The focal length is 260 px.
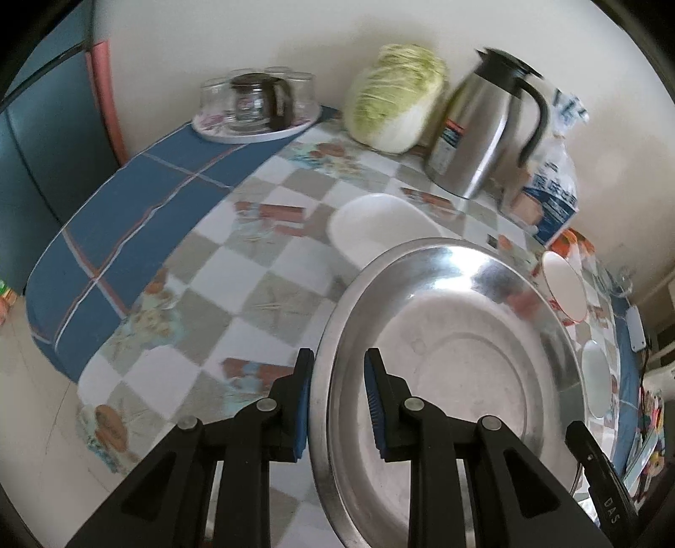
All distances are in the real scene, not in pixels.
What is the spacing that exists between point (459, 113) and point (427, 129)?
74 millimetres

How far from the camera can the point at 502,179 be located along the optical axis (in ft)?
1.483

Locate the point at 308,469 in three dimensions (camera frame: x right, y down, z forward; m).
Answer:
(-0.024, 0.150, 0.177)

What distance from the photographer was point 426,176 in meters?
0.407

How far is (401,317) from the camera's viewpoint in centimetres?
15.8

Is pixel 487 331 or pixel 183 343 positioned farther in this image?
pixel 183 343

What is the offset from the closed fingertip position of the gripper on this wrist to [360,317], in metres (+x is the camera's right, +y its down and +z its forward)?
(0.014, -0.020, 0.010)

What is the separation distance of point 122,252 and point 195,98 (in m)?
0.687

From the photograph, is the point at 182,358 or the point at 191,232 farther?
the point at 191,232

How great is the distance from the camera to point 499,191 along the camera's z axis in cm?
44.2

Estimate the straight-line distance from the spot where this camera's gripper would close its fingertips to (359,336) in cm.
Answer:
1.9

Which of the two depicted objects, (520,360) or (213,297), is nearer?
(520,360)

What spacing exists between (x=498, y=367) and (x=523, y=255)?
298mm

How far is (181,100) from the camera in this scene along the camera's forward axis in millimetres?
591

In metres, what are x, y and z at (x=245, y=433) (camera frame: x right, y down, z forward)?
(-0.026, 0.042, 0.064)

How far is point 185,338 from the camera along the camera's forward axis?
0.708 ft

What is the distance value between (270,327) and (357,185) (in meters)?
0.242

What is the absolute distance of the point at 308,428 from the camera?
0.086 m

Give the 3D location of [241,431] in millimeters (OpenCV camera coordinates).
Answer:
(-28, 42, 65)

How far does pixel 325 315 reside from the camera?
0.251 meters

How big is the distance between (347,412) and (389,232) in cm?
21.5

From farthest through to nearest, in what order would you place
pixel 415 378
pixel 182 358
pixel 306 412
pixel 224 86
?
pixel 224 86
pixel 182 358
pixel 415 378
pixel 306 412

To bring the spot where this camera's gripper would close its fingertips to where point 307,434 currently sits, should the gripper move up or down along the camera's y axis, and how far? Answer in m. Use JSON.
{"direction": "down", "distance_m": 0.019}

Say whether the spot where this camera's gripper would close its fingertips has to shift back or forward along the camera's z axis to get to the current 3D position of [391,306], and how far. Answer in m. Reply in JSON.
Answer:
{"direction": "forward", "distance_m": 0.026}

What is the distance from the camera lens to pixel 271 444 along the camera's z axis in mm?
66

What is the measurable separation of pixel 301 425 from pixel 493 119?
1.432 feet

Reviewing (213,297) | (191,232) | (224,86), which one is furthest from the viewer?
(224,86)
